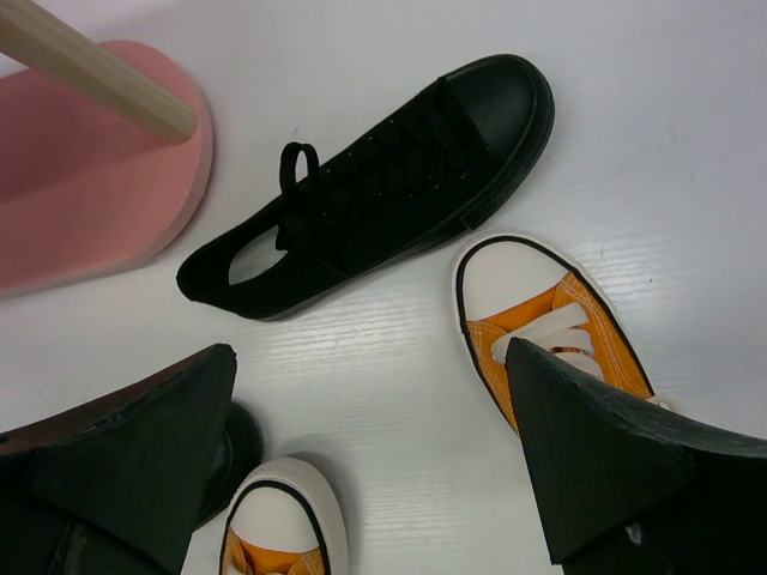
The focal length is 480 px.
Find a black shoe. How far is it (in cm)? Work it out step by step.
Position in the image: (440, 164)
Edges: (178, 280), (553, 107)
Span in pixels = √((553 - 178)² + (280 - 107)²) = 413 px
Actual span ≈ 24.4 cm
Depth = focal length × actual span / span in pixels = 480 × 24.4 / 413 = 28.4 cm
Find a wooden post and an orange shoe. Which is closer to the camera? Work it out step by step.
Wooden post: pixel (36, 38), depth ≈ 22.9 cm
Orange shoe: pixel (518, 288), depth ≈ 26.1 cm
Compare the depths: 22.9 < 26.1
Closer: wooden post
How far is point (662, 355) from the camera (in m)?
0.28
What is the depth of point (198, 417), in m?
0.12
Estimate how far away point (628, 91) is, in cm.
29.8
